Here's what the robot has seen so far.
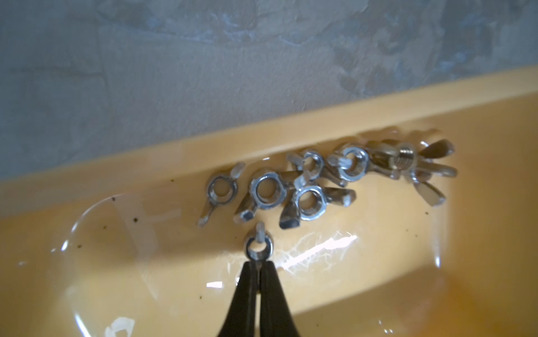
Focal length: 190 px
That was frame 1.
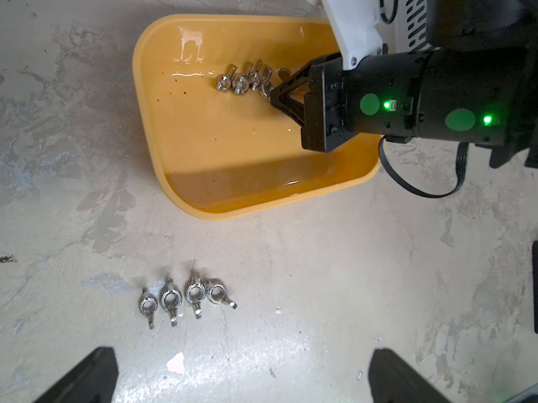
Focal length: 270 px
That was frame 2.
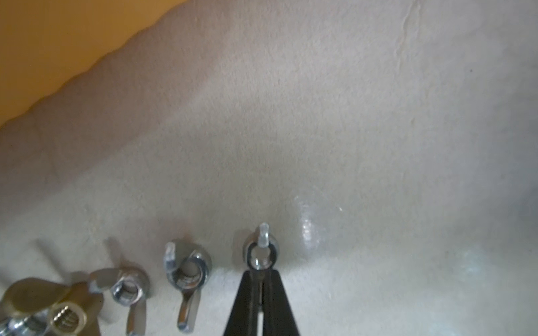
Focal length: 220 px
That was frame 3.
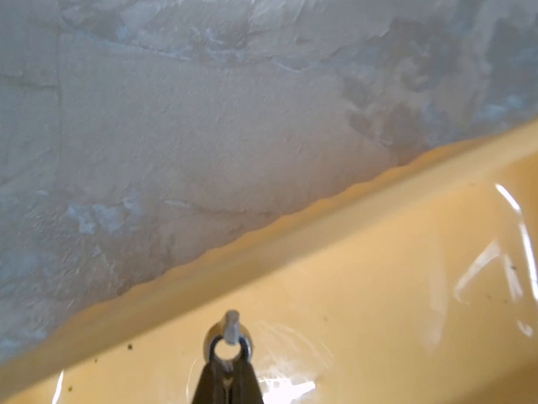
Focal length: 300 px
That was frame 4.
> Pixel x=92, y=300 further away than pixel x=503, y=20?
no
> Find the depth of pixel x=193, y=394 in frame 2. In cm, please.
25
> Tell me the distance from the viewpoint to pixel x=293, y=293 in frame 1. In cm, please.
11
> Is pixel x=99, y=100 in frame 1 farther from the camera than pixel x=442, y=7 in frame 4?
no
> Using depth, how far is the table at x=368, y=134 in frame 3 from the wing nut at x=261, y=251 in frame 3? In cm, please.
7
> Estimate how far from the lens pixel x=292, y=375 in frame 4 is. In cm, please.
12
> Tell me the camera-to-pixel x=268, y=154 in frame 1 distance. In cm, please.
10
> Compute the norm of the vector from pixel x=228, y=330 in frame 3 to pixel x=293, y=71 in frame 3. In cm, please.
9
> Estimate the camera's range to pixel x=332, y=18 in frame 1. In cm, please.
9
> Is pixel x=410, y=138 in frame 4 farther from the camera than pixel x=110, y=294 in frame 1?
yes
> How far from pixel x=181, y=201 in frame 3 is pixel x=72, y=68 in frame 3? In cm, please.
6
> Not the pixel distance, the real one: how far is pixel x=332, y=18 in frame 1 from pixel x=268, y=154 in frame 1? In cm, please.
7
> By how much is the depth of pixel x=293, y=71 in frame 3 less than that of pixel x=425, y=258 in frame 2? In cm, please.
32
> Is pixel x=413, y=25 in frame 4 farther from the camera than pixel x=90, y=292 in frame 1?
yes
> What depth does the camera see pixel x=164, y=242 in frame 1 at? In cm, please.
9
